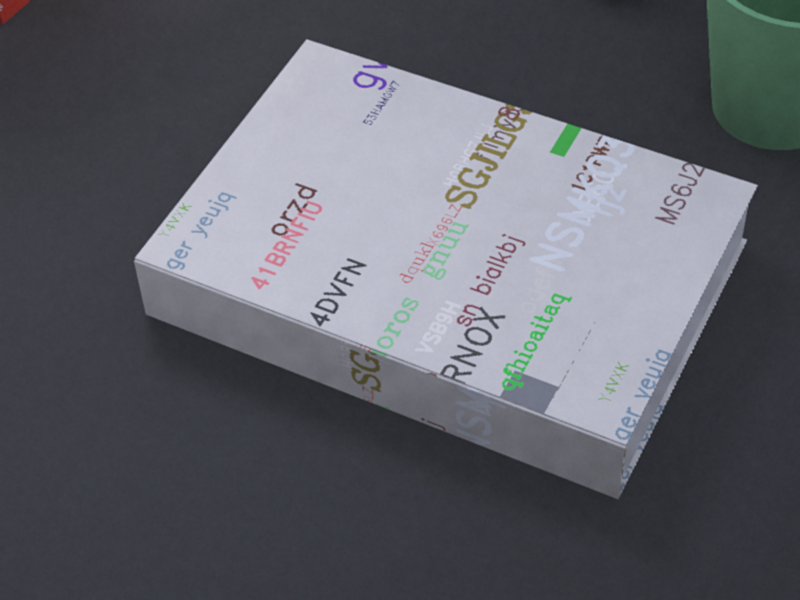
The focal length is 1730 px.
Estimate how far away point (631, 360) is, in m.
0.652
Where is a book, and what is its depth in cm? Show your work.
Position in the image: (452, 261)
Edges: (214, 157), (694, 344)
Apparent span = √((694 - 214)² + (344 - 157)²) = 515 px
Physical span ≈ 21.3 cm
Depth = focal length · physical span / apparent span = 1730 · 21.3 / 515 = 71.6 cm
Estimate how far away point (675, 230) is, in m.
0.694
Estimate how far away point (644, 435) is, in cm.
67.1
